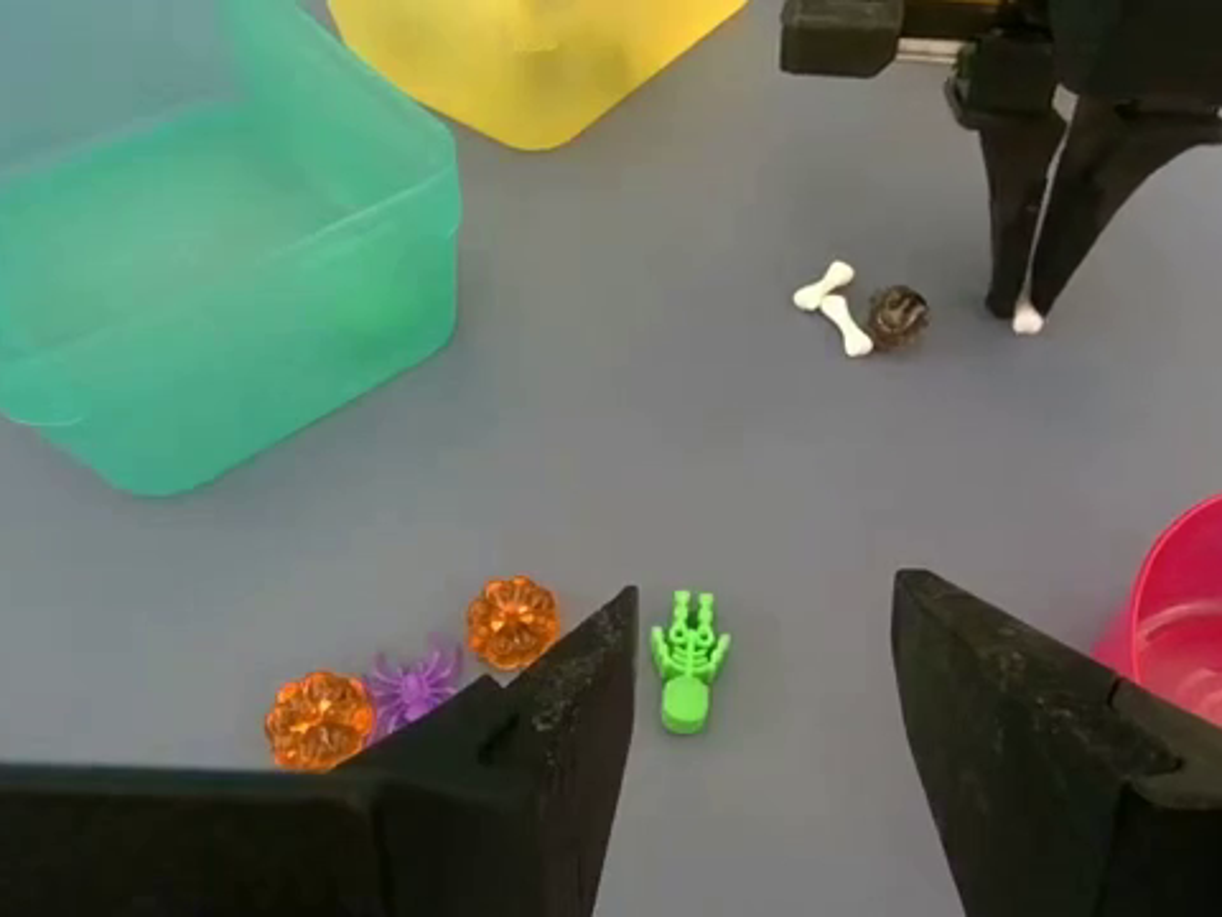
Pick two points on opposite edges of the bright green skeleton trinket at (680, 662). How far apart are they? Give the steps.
Physical size ≈ 1.6 cm
Edges: (655, 662), (721, 662)
Size in pixels = 721 - 655 = 66 px
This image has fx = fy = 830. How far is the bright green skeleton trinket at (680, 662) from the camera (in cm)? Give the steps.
Distance = focal length · physical size / size in pixels = 830 · 1.6 / 66 = 20.1 cm
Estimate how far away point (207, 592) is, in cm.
21.4
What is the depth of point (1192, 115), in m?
0.23
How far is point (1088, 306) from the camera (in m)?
0.29
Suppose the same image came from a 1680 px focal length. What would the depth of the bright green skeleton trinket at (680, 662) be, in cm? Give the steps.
Distance = focal length · physical size / size in pixels = 1680 · 1.6 / 66 = 40.7 cm
